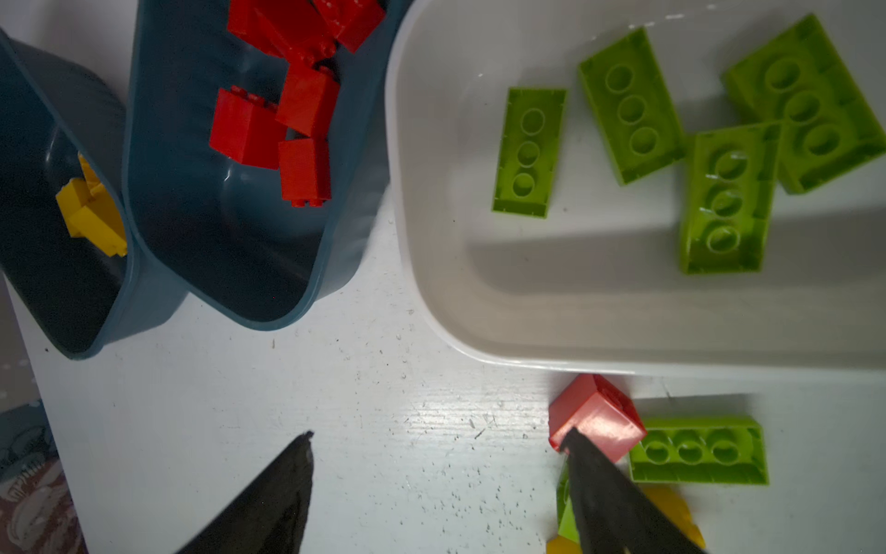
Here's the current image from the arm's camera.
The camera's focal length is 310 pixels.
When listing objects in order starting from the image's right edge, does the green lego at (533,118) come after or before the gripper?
Before
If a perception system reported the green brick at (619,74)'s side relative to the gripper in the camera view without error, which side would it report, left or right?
Right
